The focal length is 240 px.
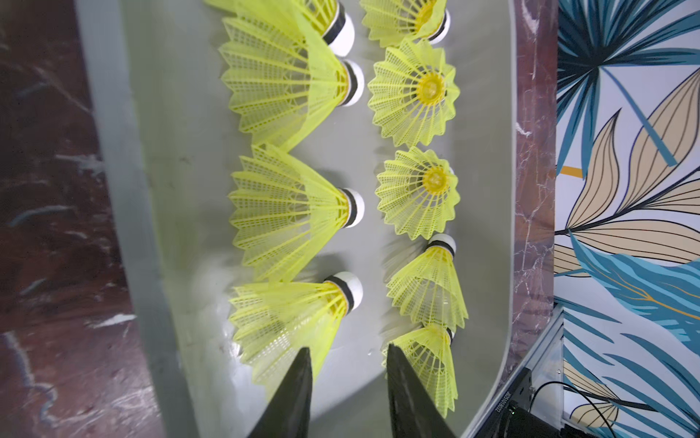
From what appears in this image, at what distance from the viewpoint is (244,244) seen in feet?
0.466

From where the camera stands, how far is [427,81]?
0.207 metres

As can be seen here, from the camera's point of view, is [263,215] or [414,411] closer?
[414,411]

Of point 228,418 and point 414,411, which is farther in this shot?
point 228,418

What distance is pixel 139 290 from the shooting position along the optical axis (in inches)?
2.83

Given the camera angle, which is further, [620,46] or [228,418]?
[620,46]

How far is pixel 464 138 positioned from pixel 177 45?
0.761 ft

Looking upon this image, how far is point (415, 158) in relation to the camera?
0.196 m

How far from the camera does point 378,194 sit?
0.201 m

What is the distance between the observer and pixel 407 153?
0.186 m

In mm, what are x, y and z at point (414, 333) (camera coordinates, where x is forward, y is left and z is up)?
(215, -57, -94)

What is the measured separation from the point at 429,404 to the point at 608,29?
0.660m

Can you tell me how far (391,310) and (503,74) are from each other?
0.213 m

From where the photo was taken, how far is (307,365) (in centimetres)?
8.4

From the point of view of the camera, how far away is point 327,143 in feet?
0.558

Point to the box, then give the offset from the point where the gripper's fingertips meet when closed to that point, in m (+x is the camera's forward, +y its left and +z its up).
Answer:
(113, 152), offset (-0.029, 0.064, 0.067)

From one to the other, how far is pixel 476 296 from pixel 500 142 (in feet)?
0.468

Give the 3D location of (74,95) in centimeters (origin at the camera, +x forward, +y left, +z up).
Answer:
(10.3, 11.6, 4.8)
